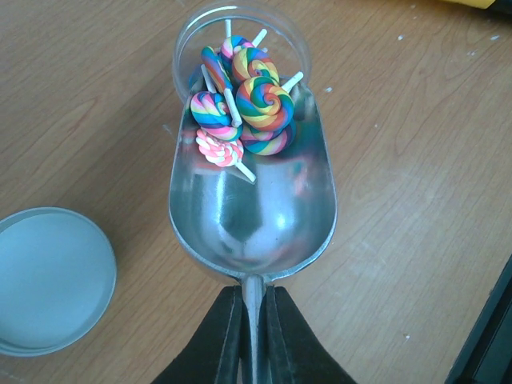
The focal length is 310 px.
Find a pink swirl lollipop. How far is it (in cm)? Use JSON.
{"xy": [225, 154], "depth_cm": 13.1}
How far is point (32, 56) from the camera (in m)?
0.223
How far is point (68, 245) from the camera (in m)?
0.198
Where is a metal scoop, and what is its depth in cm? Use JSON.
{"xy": [257, 232], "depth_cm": 11.8}
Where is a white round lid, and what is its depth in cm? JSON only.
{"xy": [58, 262], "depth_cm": 19.6}
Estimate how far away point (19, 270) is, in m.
0.191
